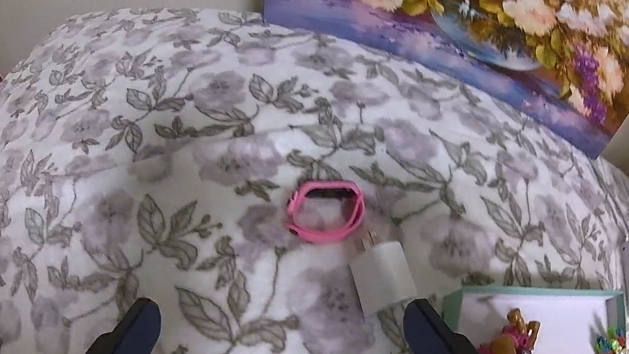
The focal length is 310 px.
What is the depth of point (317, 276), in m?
0.227
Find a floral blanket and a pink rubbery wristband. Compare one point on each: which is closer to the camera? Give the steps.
Floral blanket: pixel (139, 158), depth ≈ 27.5 cm
Pink rubbery wristband: pixel (348, 189), depth ≈ 24.3 cm
Compare the depths: 24.3 < 27.5
Closer to the camera: pink rubbery wristband
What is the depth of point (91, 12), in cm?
45.6
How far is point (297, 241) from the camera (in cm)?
23.9
